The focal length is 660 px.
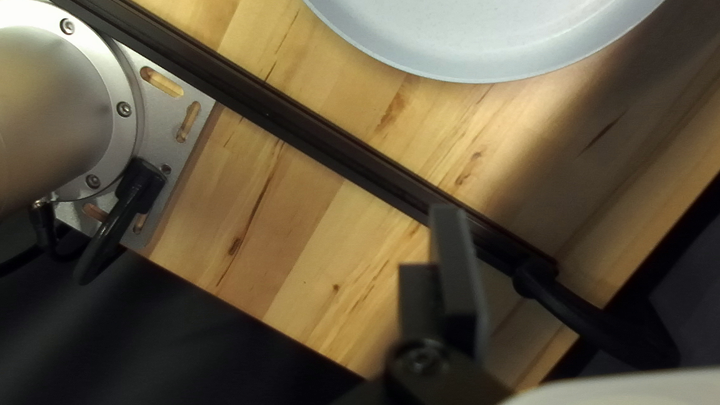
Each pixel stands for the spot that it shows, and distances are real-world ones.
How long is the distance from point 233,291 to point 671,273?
29.3 centimetres

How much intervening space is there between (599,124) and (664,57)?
0.164 ft

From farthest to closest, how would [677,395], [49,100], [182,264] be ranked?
[182,264]
[49,100]
[677,395]

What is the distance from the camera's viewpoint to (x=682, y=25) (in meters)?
0.369

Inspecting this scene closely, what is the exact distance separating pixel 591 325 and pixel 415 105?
16.6 centimetres

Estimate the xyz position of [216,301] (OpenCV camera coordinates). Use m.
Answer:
(-0.103, 0.072, 0.477)

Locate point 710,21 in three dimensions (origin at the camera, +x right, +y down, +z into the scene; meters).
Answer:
(0.193, -0.100, 0.366)

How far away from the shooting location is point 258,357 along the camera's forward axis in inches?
18.98

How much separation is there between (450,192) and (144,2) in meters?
0.217

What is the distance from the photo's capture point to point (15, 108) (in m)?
0.333

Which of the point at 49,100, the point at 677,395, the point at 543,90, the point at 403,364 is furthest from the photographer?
the point at 543,90

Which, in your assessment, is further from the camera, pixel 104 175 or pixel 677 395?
pixel 104 175

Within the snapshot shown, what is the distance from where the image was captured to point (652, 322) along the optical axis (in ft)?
1.322

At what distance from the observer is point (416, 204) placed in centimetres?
40.7

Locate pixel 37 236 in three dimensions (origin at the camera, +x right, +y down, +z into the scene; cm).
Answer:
(-20.8, 2.3, 43.5)

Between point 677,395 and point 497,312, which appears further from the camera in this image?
point 497,312

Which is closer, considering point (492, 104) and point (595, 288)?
point (492, 104)

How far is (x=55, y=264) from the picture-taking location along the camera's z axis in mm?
484

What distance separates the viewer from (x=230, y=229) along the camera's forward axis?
450mm

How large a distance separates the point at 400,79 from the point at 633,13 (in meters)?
0.132

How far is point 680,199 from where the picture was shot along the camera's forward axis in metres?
0.400

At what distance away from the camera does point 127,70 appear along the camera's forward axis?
1.355 ft

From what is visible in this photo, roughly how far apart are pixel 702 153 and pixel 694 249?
0.211ft
